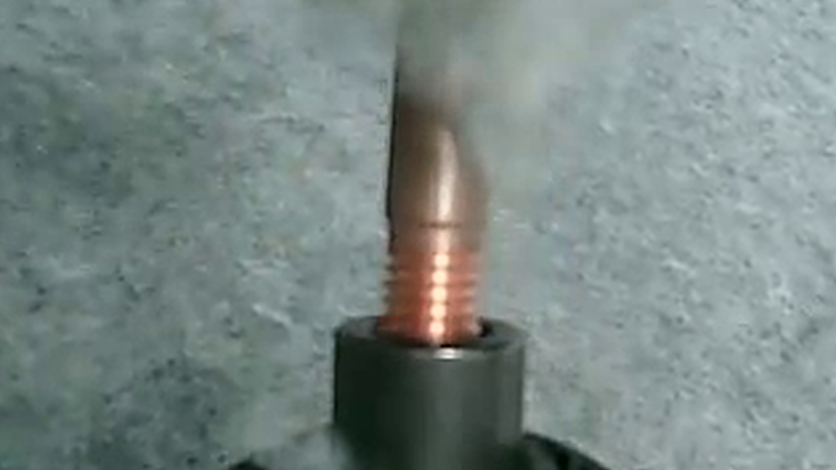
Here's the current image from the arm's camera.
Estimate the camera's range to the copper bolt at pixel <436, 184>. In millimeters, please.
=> 113 millimeters
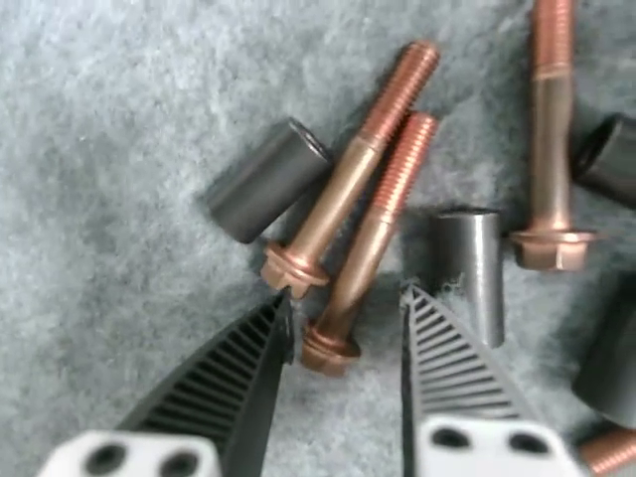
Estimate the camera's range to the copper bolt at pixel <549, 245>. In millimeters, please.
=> 103 millimeters
